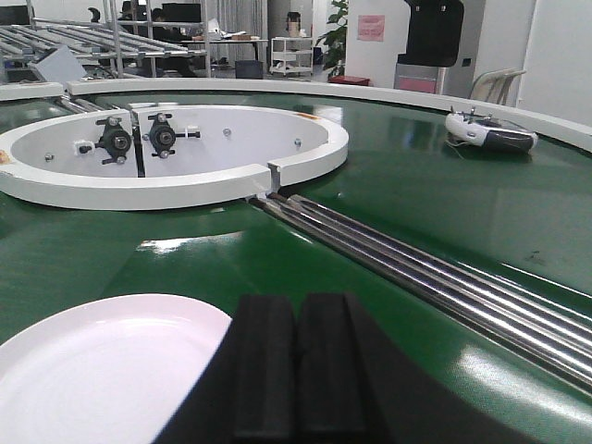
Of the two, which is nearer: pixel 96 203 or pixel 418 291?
pixel 418 291

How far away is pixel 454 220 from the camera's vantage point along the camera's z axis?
0.60 metres

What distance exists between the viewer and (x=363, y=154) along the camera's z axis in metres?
0.90

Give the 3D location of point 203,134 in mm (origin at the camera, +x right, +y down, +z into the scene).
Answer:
(-224, -181, 1130)

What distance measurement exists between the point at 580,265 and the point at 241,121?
32.06 inches

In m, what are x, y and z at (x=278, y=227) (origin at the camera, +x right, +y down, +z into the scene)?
(-0.020, 0.024, 0.569)

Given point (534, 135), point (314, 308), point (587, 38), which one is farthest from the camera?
point (587, 38)

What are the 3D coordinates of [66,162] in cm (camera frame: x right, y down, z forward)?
(-46.5, -9.3, 93.8)

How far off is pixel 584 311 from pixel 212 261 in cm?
35.8

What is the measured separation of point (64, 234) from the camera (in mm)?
539

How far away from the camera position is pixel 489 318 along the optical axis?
405mm

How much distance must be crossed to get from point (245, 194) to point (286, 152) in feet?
1.51

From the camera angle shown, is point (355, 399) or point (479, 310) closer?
point (355, 399)

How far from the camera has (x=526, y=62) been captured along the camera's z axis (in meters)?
3.08

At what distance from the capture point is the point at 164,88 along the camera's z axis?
61.72 inches

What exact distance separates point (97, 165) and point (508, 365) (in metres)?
0.92

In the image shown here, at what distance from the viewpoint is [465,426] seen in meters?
0.07

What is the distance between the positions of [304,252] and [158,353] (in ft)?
0.68

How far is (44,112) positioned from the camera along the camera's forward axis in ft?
3.98

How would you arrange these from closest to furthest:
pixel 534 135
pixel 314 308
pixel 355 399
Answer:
pixel 355 399 < pixel 314 308 < pixel 534 135

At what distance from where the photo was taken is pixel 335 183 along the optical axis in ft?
2.43

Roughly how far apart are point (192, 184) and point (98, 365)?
305 millimetres

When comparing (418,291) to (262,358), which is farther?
(418,291)
